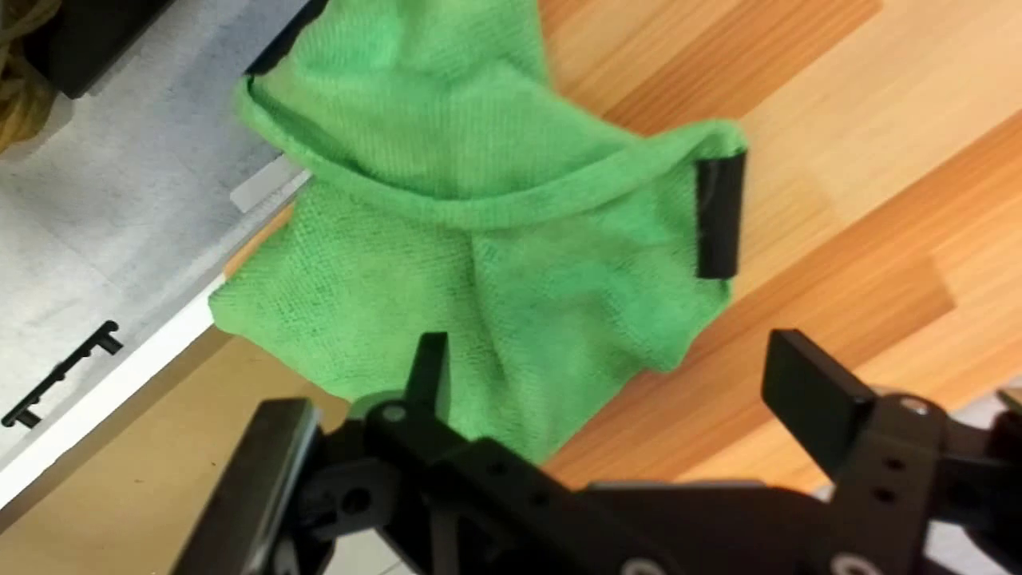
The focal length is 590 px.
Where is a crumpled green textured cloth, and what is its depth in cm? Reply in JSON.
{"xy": [478, 271], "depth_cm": 20.6}
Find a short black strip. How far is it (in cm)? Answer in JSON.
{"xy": [720, 216], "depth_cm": 20.1}
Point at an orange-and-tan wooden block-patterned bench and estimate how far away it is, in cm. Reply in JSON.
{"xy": [877, 200], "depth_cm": 21.8}
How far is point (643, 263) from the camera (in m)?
0.215
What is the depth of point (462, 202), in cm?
19.4
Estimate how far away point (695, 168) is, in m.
0.196
